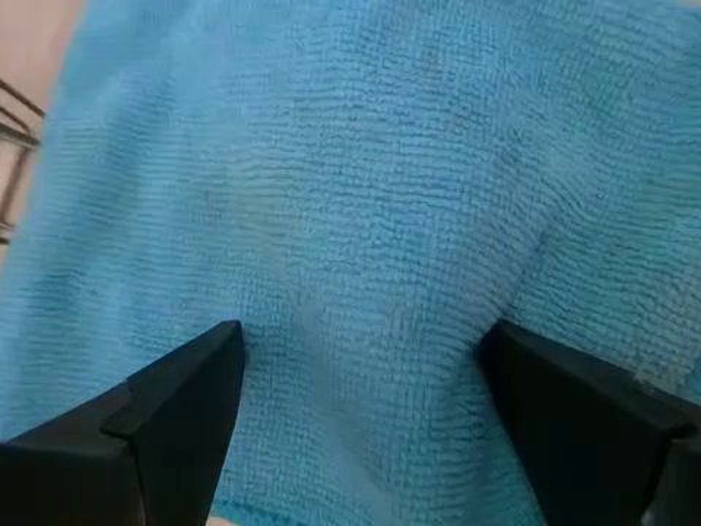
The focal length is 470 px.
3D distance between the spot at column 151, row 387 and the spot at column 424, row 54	9.2 cm
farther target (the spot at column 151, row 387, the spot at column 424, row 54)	the spot at column 424, row 54
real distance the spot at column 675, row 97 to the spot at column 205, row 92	11.2 cm
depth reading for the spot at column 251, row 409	11.1 cm
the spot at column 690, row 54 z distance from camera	10.9 cm
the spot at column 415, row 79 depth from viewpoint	11.0 cm
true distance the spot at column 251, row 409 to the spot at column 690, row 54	12.7 cm
